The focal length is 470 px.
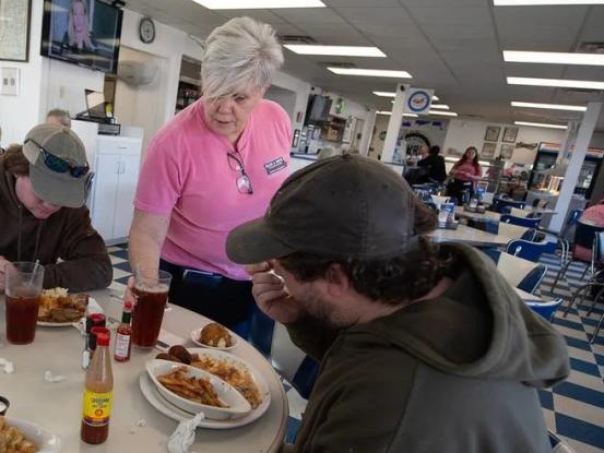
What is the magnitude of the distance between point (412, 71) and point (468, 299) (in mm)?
7965

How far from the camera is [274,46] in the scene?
172cm

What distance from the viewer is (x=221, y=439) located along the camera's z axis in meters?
0.98

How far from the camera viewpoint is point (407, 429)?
73cm

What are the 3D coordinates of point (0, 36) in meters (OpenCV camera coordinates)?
(-3.58, -2.25, 5.21)

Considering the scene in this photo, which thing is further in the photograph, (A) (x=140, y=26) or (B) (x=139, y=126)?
(B) (x=139, y=126)

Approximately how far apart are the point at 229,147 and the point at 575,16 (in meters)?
4.21

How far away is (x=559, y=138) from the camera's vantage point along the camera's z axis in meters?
16.2

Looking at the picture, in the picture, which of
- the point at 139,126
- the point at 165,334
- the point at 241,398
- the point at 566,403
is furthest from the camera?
the point at 139,126

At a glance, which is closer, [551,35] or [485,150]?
[551,35]

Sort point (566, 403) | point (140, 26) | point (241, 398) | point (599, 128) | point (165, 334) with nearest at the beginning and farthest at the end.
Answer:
point (241, 398), point (165, 334), point (566, 403), point (140, 26), point (599, 128)

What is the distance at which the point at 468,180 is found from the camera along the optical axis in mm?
9269

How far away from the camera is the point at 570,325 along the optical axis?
556 centimetres

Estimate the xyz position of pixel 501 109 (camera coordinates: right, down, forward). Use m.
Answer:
(4.73, -2.81, 12.40)

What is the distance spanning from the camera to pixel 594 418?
137 inches

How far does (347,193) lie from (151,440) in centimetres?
64

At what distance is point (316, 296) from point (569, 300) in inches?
247

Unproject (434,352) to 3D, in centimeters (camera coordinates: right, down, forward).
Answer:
(21, 20, 78)

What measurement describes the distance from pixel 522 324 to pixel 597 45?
5.84 meters

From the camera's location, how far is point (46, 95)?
517 centimetres

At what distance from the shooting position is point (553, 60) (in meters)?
6.48

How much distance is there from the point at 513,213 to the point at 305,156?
3.22 meters
